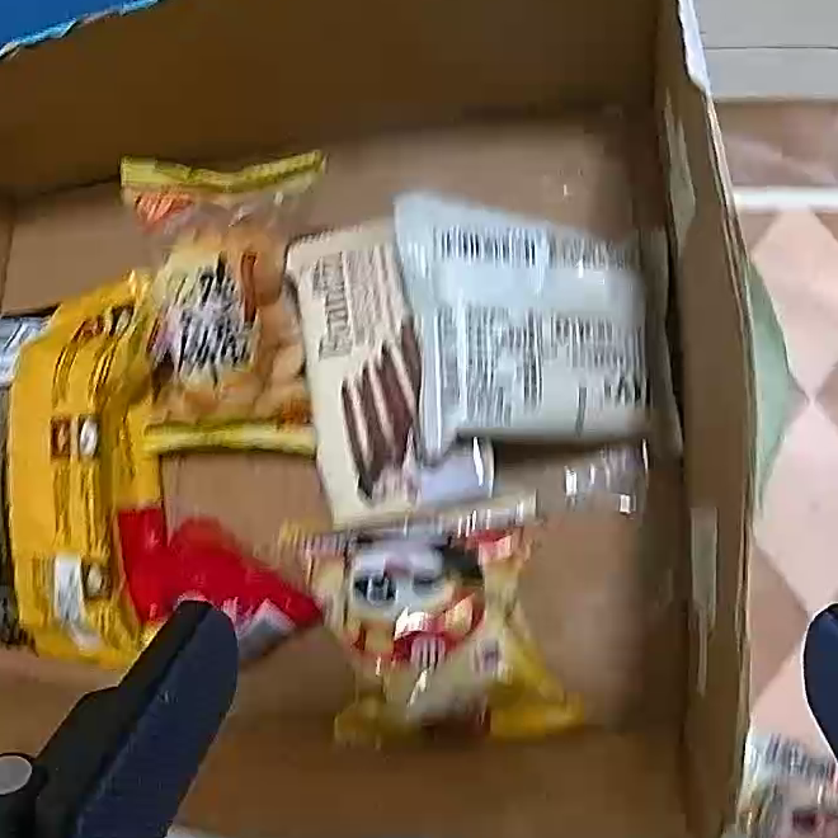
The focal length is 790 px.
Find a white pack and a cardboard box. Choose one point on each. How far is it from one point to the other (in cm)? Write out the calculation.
White pack: pixel (526, 310), depth: about 24.3 cm
Cardboard box: pixel (526, 70), depth: about 26.9 cm
Difference in the image plane: about 9.2 cm
Depth difference = 26.9 - 24.3 = 2.6 cm
Total distance = sqrt(difference in the image plane^2 + depth difference^2) = sqrt(9.2^2 + 2.6^2) = 9.6 cm
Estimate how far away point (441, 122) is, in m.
0.301
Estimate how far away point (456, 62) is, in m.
0.263
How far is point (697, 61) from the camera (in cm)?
18.3
